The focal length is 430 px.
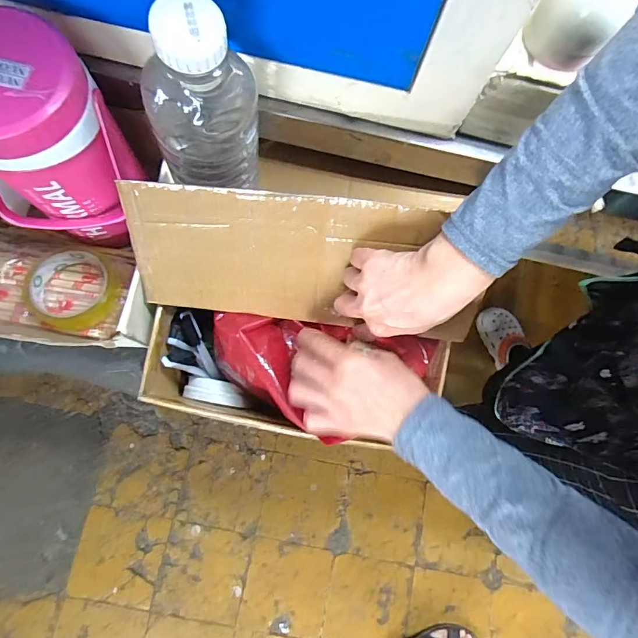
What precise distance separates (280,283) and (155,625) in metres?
1.033

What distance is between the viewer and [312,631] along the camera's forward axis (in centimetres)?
105.6

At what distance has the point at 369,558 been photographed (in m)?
1.097

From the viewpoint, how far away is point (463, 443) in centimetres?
32.4

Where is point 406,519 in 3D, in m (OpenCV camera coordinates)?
(0.231, 0.532, 1.137)

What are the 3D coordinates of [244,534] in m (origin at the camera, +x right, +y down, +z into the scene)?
(-0.189, 0.544, 1.084)

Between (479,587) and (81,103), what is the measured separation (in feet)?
4.250

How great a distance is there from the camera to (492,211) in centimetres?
29.2

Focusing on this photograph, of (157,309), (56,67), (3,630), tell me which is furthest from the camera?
(3,630)

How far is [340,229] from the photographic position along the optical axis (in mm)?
382

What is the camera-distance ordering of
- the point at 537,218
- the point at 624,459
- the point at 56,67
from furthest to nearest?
the point at 624,459 → the point at 56,67 → the point at 537,218

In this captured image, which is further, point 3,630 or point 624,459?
point 3,630

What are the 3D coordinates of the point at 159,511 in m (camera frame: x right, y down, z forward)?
(-0.403, 0.489, 1.086)

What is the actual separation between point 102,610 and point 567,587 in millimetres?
1140

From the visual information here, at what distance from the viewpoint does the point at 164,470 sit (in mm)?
1108

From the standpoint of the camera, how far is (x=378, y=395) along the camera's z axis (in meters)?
0.361

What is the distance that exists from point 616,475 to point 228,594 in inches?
39.38

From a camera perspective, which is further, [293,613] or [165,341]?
[293,613]

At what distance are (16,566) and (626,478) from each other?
1274 millimetres

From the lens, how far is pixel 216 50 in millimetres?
283

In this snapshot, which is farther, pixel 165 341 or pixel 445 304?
pixel 165 341

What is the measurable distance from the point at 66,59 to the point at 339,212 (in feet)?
0.806

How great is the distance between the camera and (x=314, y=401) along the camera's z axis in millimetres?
376
